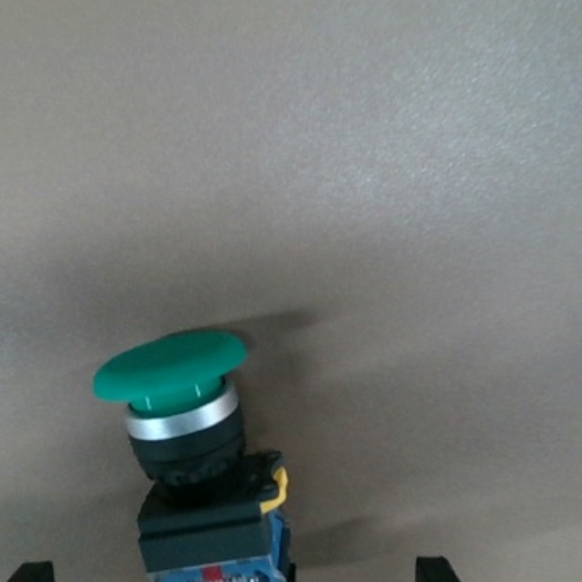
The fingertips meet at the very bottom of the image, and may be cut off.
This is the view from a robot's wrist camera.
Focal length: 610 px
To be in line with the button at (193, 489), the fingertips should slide 1.0cm to the left.
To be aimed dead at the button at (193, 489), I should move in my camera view up.
